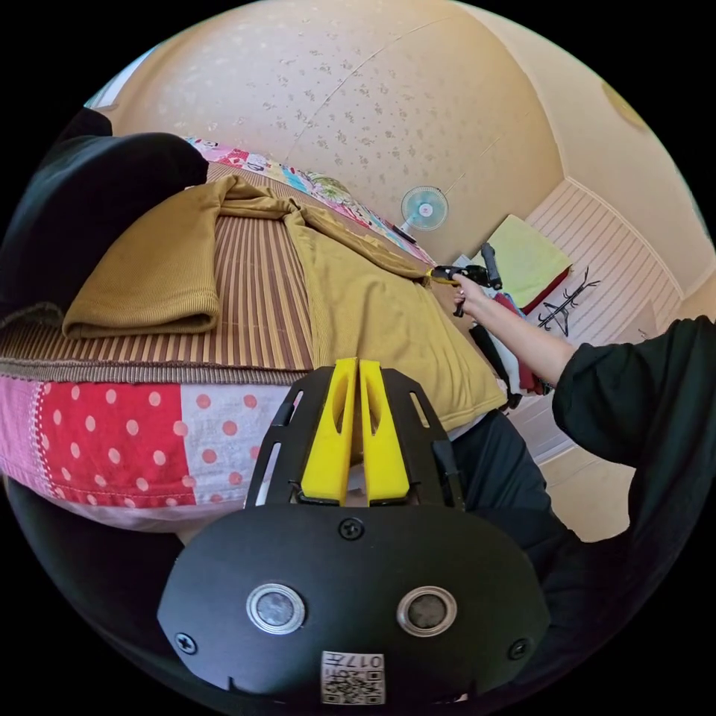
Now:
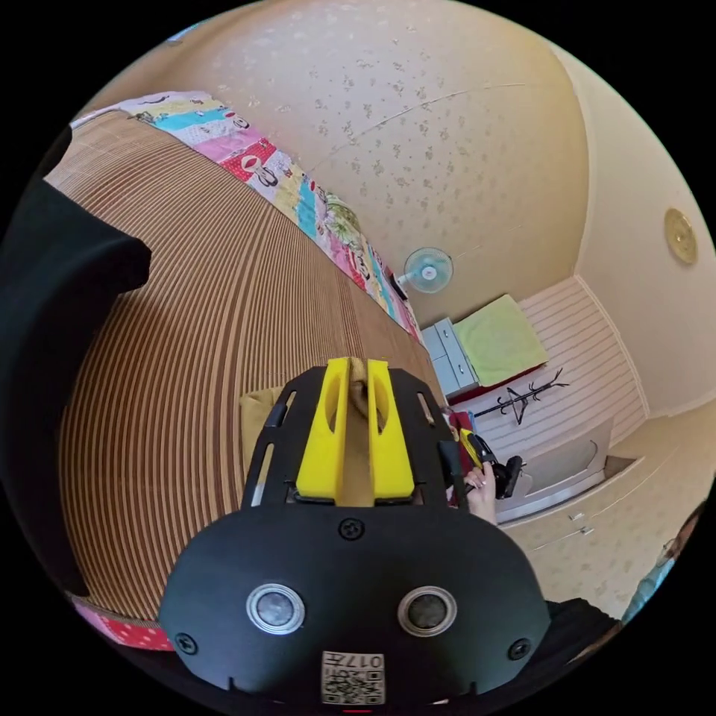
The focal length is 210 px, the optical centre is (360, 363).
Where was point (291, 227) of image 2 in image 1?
[288, 190]
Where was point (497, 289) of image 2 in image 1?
[499, 211]
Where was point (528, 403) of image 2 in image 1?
[568, 312]
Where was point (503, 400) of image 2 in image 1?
[543, 316]
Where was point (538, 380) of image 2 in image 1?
[570, 287]
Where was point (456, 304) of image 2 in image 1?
[466, 240]
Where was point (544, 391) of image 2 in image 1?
[579, 295]
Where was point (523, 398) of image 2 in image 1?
[562, 308]
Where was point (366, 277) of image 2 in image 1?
[369, 223]
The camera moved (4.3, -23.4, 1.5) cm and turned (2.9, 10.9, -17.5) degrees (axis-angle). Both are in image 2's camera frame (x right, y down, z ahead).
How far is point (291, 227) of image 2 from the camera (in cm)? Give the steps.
In image 1: (288, 190)
Lens distortion: too large to triangulate
Estimated depth ≈ 53.9 cm
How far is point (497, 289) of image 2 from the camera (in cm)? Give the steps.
In image 1: (499, 211)
Lens distortion: too large to triangulate
Estimated depth ≈ 190.0 cm
